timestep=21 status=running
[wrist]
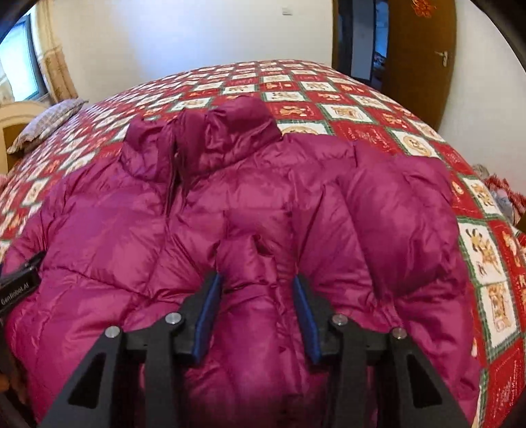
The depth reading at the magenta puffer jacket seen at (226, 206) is 5.6 inches.
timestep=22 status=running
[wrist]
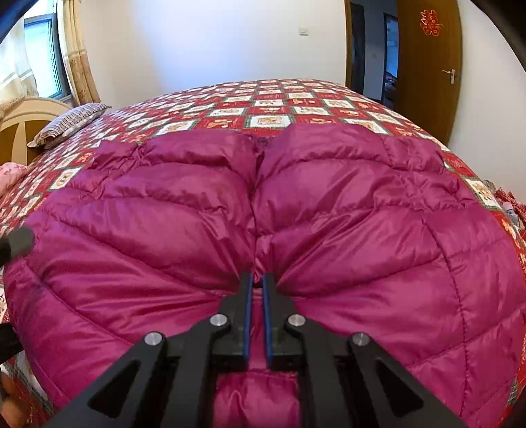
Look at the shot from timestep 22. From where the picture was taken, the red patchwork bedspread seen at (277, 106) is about 18.0 inches away.
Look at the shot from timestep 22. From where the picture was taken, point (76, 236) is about 4.4 inches away.
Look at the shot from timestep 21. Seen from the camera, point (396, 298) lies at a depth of 4.0 inches.
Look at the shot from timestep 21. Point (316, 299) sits 3.4 inches from the camera.
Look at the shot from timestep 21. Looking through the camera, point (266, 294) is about 3.9 inches away.
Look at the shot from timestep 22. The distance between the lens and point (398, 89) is 69.1 inches.
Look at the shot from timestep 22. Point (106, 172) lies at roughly 7.4 inches from the camera.
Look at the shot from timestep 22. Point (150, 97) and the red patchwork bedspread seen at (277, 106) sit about 73.7 inches from each other.
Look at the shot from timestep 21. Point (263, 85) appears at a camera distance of 17.2 inches.
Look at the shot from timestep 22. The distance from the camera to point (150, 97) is 64.1 inches.
